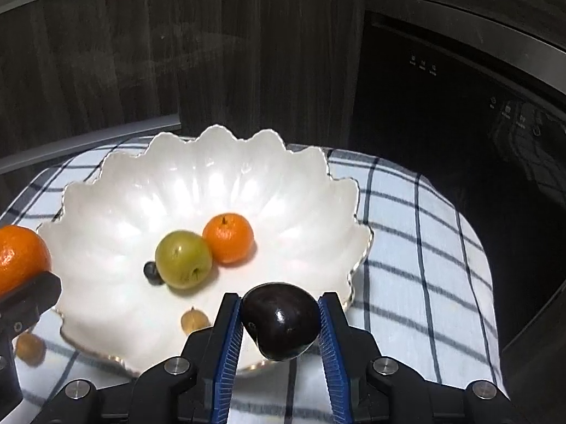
farther from viewpoint the green fruit seen at [185, 260] vs the glossy dark plum seen at [279, 314] ... the green fruit
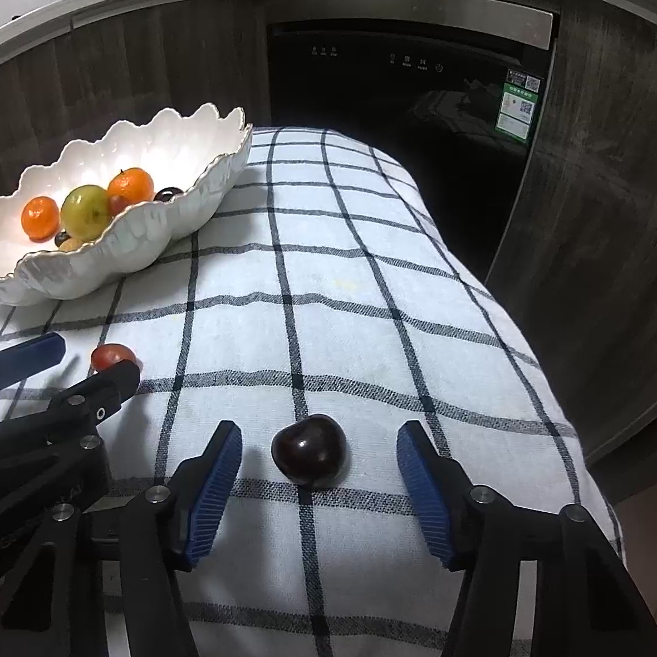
farther from viewpoint the dark cherry seen at [309, 450] vs the cloth seen at [321, 292] ... the cloth
